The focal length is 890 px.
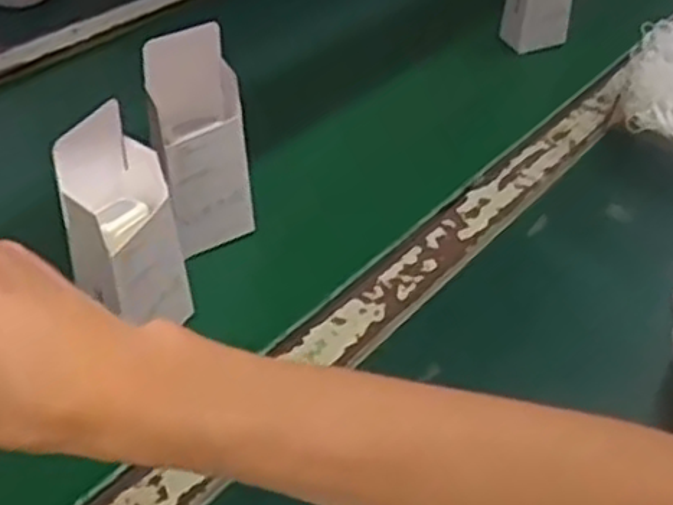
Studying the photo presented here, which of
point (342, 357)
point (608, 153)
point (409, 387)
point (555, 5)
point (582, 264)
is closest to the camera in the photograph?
point (409, 387)

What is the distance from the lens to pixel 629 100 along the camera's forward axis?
0.754m

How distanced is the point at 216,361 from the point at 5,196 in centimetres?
39.3

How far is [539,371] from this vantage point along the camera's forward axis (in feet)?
1.996

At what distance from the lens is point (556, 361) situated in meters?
0.611

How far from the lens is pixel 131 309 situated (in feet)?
1.764

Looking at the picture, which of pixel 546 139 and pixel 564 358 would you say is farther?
pixel 546 139

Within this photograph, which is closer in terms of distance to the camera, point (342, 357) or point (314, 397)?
point (314, 397)

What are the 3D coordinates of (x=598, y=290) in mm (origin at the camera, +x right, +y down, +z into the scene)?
(193, 28, 650)

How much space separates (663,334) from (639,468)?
1.071 feet

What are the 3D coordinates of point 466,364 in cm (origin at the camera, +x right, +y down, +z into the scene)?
(8.8, 7.6, 60.8)

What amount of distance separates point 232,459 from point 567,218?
416 mm

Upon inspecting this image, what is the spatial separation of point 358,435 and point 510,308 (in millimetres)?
299

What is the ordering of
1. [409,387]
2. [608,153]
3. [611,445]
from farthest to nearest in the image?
[608,153] > [409,387] > [611,445]

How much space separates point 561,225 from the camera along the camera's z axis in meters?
0.692

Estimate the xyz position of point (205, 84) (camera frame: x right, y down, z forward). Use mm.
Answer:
(-90, -116, 618)

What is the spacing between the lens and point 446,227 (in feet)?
2.258

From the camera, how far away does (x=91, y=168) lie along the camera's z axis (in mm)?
527

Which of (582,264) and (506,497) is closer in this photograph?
(506,497)

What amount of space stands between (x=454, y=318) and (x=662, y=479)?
29.7 centimetres

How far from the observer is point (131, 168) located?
1.828 feet

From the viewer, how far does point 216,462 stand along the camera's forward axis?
1.189ft
